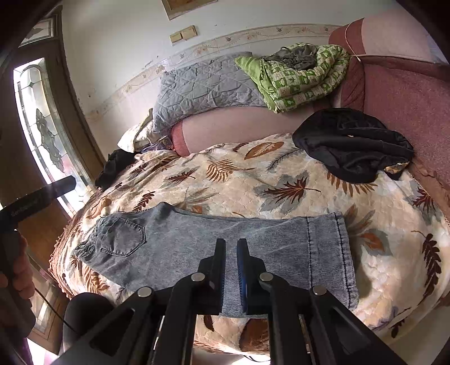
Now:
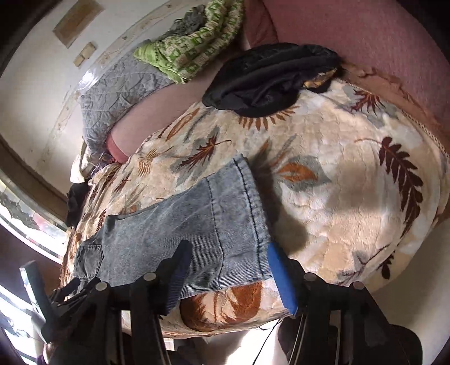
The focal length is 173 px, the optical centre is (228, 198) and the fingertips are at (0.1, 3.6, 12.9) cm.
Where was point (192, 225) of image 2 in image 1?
[288, 255]
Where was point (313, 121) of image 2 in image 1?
[387, 203]
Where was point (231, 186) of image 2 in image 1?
[329, 235]
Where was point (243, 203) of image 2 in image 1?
[337, 253]
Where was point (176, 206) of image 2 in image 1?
[270, 232]
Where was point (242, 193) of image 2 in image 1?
[337, 244]
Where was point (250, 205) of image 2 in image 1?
[343, 255]
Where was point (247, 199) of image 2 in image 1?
[341, 250]
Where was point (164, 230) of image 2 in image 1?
[252, 249]
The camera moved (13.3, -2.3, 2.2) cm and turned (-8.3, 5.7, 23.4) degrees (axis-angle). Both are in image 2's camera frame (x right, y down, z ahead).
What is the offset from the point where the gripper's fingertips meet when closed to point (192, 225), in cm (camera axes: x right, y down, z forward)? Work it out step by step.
Same point in image 1: (288, 255)
Lens distortion: too large to triangulate
Depth by eye: about 23.5 cm
Right of the camera: about -5.0 cm
Down from the camera: about 3.8 cm
From the fingertips = (right, down, depth) - fingertips = (-5.0, 3.8, 23.5) - (0.1, 3.6, 12.9) = (-5.1, 0.2, 10.6) cm
Between the fingers? no
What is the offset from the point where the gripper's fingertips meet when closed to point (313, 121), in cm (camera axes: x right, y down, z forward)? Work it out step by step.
Same point in image 1: (387, 203)
Lens distortion: too large to triangulate
Depth by eye: about 24.1 cm
Right of the camera: about 14.1 cm
Down from the camera: about -12.8 cm
From the fingertips = (right, down, depth) - fingertips = (14.1, -12.8, 24.1) - (0.1, 3.6, 12.9) = (14.0, -16.4, 11.2) cm
Between the fingers? no
